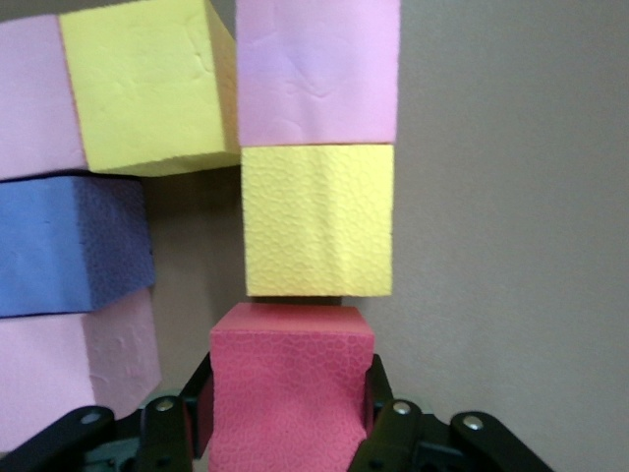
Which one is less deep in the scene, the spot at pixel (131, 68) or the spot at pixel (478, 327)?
spot at pixel (131, 68)
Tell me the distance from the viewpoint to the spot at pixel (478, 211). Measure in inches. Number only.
8.1
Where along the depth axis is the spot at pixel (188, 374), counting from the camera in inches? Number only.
8.7
